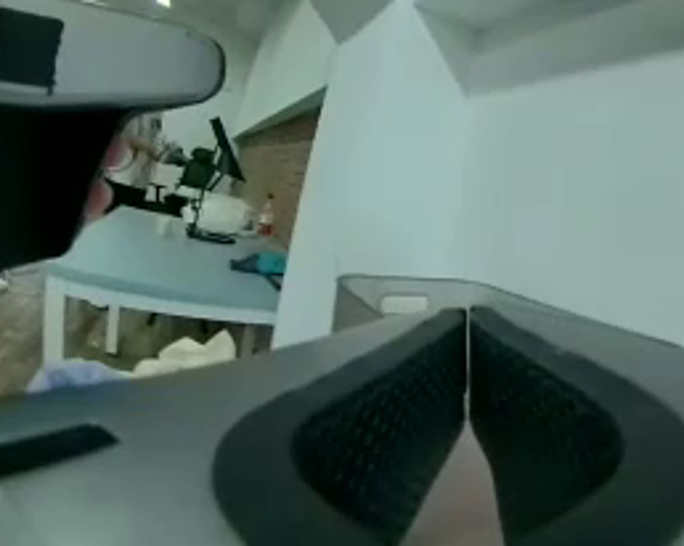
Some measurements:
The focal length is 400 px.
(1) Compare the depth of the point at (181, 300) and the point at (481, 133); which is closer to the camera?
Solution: point at (481, 133)
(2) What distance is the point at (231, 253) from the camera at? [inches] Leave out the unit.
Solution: 63.9
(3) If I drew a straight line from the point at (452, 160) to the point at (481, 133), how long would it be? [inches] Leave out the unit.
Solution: 3.3
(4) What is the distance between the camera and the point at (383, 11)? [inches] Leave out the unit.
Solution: 27.2
